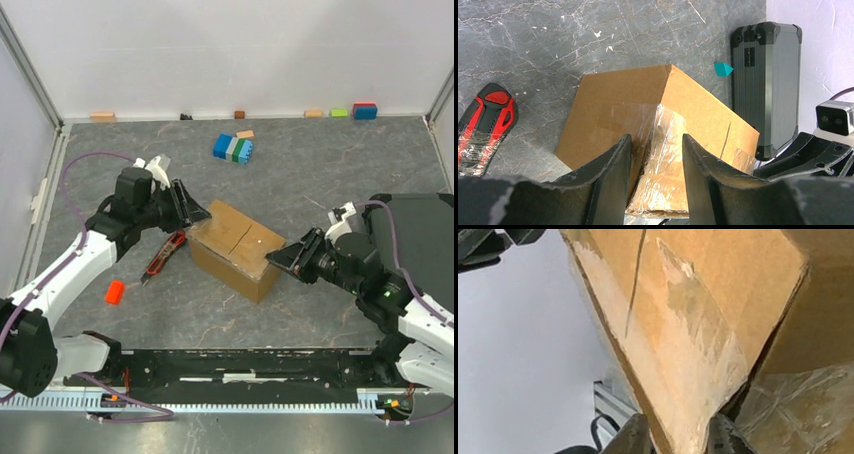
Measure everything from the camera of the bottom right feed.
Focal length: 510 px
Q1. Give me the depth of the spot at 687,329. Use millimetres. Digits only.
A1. 165

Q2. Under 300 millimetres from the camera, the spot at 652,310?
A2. Yes

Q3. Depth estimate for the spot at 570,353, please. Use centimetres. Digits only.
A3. 81.2

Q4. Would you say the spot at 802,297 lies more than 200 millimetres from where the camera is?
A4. No

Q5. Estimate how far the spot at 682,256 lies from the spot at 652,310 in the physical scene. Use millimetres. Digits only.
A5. 32

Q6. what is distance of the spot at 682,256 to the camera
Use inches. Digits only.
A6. 6.4

